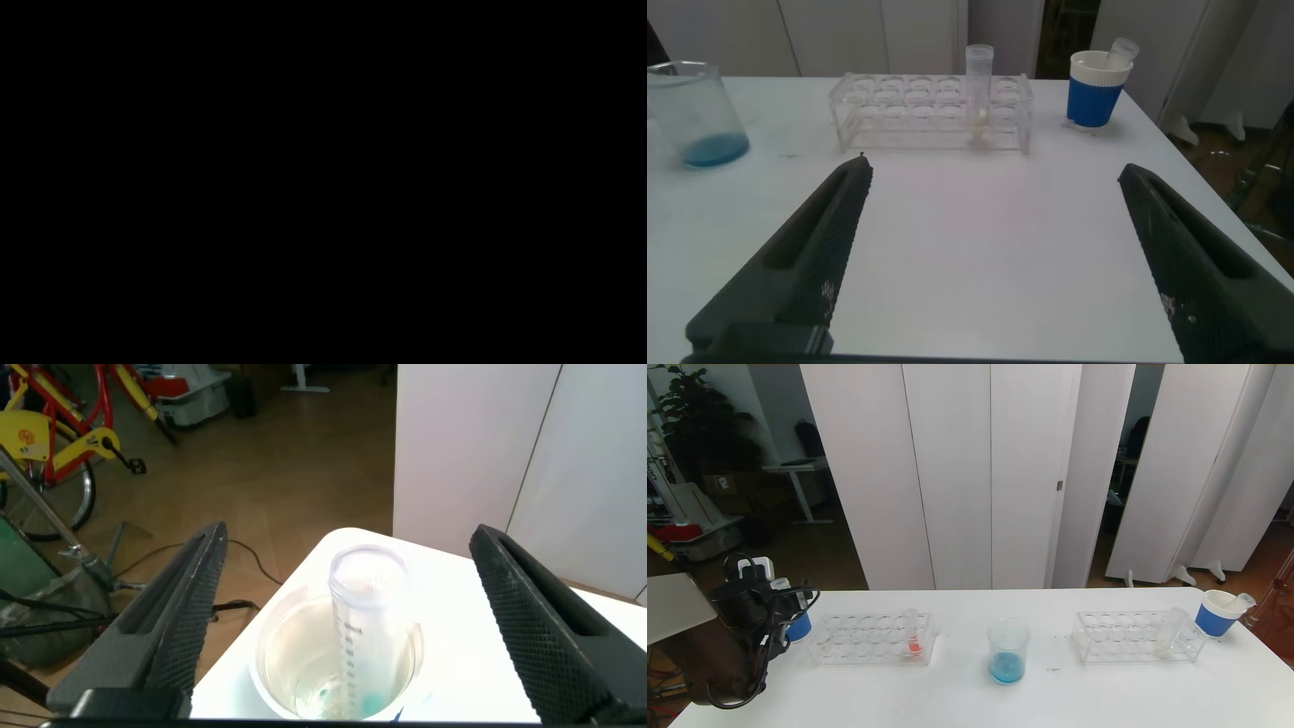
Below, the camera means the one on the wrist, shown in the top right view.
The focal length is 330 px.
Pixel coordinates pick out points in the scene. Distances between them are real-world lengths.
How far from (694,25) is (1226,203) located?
190.4 centimetres

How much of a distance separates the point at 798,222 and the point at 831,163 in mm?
336

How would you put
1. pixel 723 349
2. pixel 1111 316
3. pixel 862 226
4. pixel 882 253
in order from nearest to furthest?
pixel 723 349, pixel 1111 316, pixel 882 253, pixel 862 226

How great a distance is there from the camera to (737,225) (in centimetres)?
31.9

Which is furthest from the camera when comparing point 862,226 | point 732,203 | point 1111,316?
point 732,203

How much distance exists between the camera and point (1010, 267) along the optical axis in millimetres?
282

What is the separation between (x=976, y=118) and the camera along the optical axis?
0.39 m

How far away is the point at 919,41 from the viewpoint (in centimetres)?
116.8

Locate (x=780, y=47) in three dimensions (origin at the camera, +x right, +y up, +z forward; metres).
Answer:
(-0.770, 0.568, 1.329)

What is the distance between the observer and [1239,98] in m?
1.71

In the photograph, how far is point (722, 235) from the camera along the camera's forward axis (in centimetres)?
31.0

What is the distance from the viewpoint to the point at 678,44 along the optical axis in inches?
44.76

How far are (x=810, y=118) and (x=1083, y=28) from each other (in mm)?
2722

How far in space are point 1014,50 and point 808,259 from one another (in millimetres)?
1258

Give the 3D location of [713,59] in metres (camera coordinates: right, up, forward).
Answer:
(-0.957, 0.472, 1.218)

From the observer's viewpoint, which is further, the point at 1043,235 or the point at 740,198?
the point at 740,198

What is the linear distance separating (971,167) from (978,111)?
0.219 ft

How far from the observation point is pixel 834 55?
1.36 meters

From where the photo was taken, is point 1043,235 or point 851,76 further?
point 851,76

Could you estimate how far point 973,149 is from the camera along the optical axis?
0.42 m

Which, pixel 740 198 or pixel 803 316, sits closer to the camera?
pixel 803 316

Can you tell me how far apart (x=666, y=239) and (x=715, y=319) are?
339 mm

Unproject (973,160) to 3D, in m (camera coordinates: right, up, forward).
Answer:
(0.006, 0.030, 0.399)
